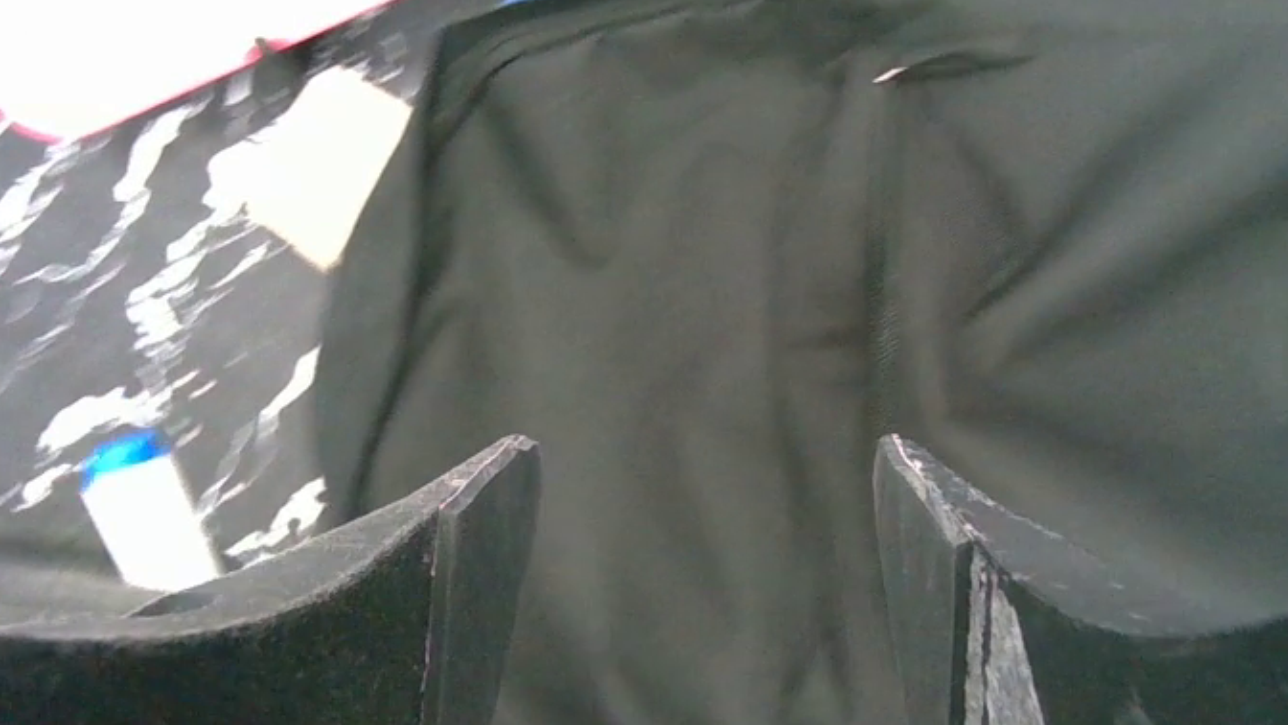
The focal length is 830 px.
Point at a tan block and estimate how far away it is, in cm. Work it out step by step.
Location: (317, 167)
Opposite edges: (265, 228), (365, 80)
Size in pixels = √((365 - 265)² + (228 - 80)²) = 179 px
True size ≈ 8.9 cm
Depth = focal length × true size / size in pixels = 830 × 8.9 / 179 = 41.3 cm
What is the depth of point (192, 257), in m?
0.414
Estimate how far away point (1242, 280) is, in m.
0.253
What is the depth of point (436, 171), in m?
0.320
